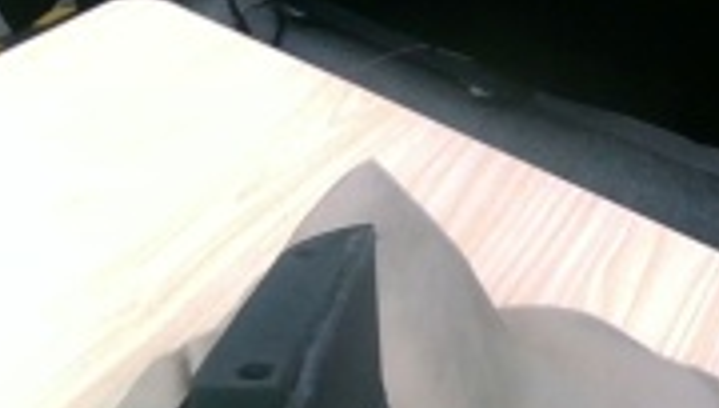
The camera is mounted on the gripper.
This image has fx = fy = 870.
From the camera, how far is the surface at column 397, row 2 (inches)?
60.7 in
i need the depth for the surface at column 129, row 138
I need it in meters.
0.445 m
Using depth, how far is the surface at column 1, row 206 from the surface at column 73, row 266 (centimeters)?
5.1 cm
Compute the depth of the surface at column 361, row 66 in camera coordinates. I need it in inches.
64.2 in
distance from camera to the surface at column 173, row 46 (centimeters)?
50.6 cm
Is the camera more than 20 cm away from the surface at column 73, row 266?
Yes
